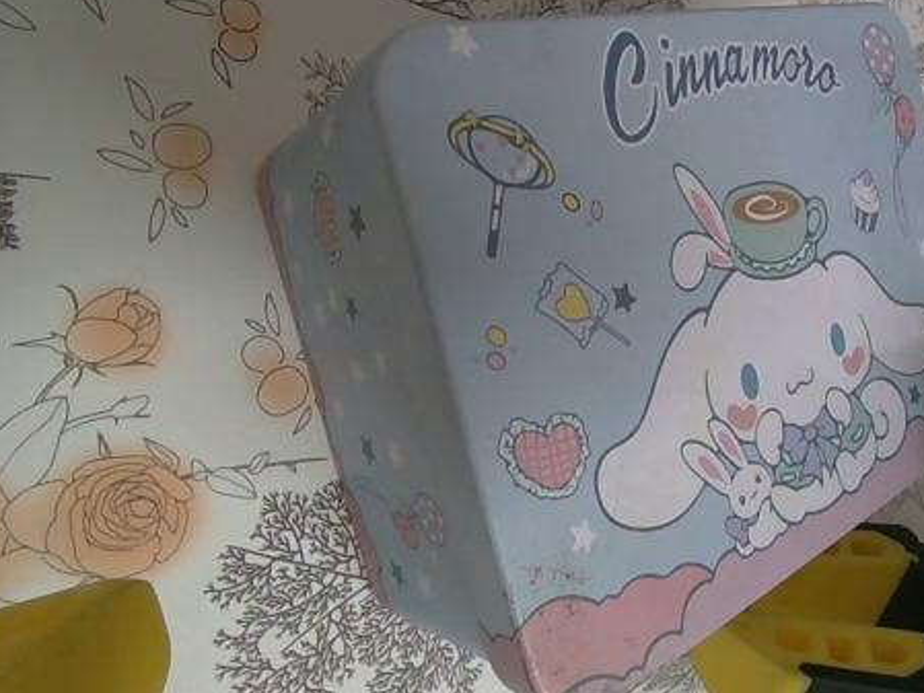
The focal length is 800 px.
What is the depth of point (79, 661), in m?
0.079
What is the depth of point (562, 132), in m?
0.152
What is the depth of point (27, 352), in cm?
16.3
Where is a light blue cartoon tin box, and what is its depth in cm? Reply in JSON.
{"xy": [620, 266], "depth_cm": 15.7}
